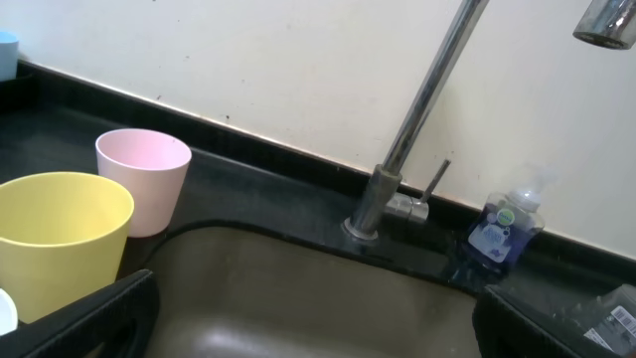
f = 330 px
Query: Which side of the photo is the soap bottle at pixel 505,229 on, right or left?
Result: Right.
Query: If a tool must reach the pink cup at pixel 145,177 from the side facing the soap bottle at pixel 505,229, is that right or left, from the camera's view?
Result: Right.
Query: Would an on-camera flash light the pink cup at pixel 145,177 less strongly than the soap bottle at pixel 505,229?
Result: No.
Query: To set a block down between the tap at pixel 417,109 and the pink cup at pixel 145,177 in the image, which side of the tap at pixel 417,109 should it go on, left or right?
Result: Left.
